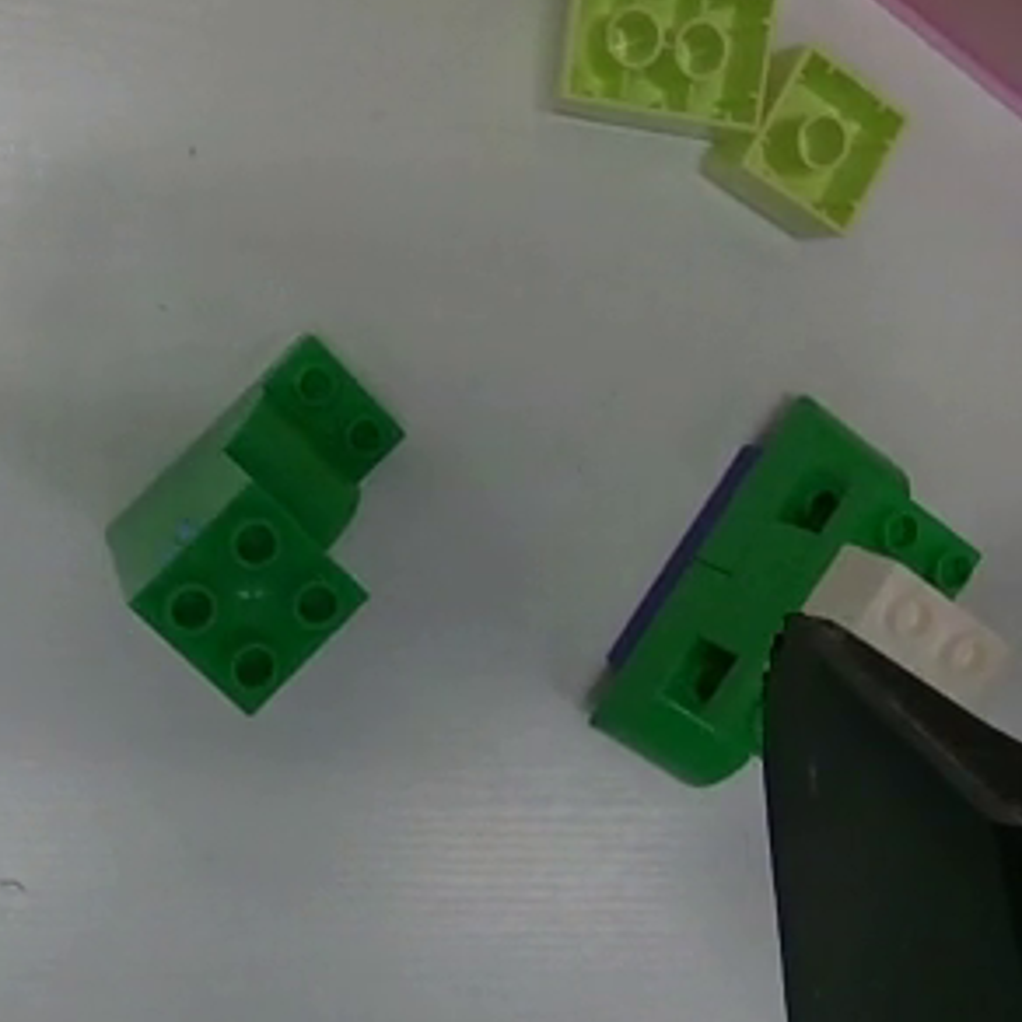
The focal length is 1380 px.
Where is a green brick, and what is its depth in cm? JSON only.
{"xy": [663, 43], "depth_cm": 29.6}
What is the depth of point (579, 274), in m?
0.322
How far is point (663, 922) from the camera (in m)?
0.357
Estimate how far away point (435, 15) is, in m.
0.303
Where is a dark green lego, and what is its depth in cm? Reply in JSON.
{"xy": [222, 544], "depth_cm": 24.2}
